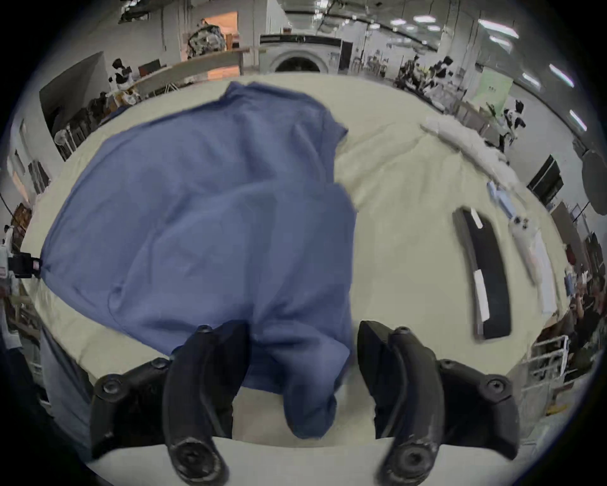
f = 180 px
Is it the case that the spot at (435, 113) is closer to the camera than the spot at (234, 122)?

no

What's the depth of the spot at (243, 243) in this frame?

14.3 cm

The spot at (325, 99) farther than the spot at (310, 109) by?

6.1 cm

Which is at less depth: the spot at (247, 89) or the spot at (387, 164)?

the spot at (387, 164)

